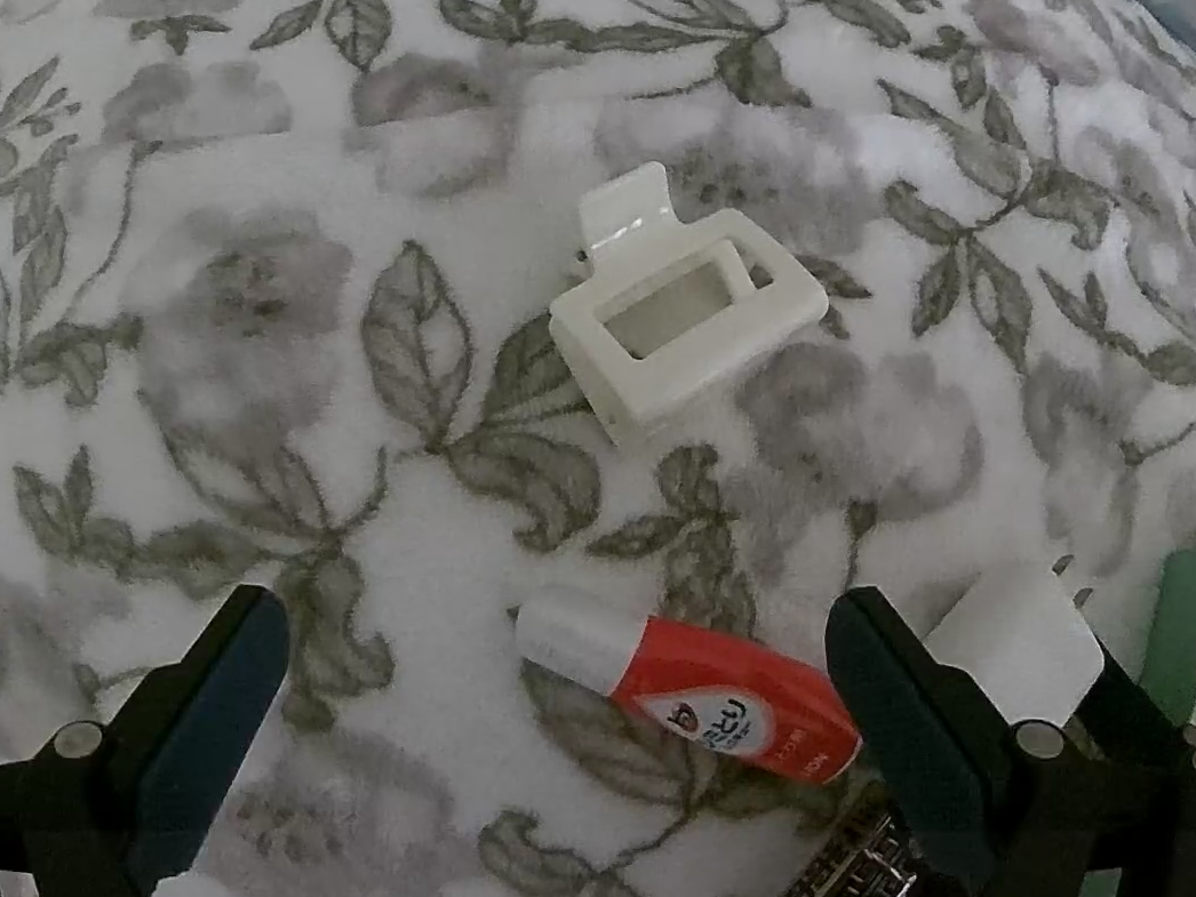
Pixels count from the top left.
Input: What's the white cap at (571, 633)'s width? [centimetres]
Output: about 1.7cm
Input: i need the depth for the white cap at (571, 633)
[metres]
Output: about 0.133m
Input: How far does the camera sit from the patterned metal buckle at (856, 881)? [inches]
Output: about 4.7in
